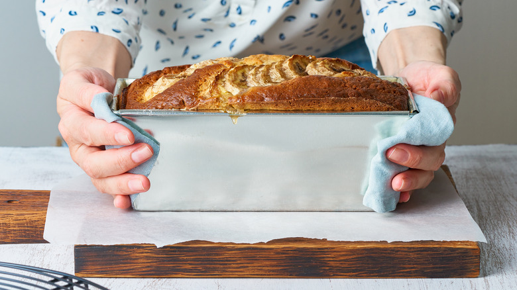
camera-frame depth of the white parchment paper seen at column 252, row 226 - 62.1 centimetres
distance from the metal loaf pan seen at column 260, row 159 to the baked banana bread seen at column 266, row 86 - 5.9 centimetres
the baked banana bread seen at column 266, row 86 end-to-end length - 23.0 centimetres
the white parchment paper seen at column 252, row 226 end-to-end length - 35.6 centimetres
